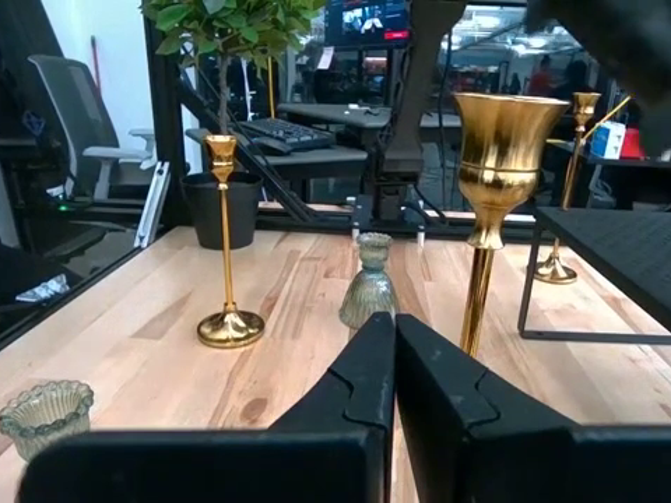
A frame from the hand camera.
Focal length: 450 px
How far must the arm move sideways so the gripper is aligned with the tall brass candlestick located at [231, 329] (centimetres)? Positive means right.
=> -13.7
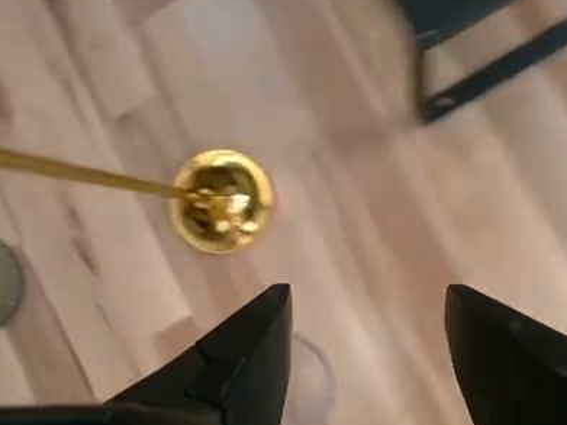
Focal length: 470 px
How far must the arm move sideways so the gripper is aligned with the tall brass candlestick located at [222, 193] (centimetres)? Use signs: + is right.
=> -8.3
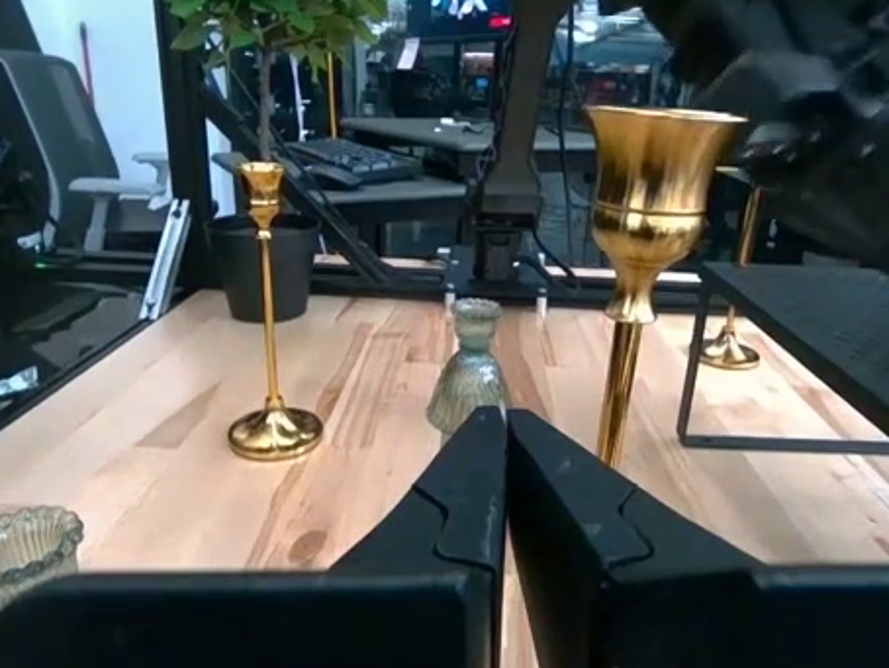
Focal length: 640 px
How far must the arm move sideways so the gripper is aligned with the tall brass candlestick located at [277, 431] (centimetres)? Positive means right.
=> -13.8
